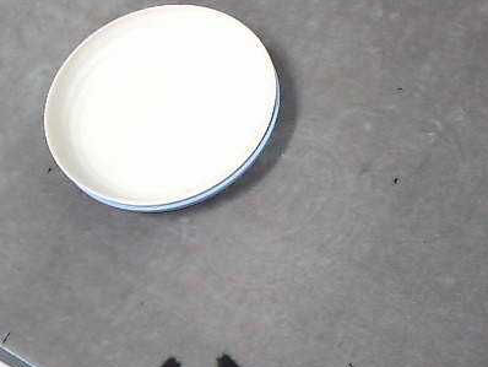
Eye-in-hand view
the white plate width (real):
20 cm
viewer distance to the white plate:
50 cm
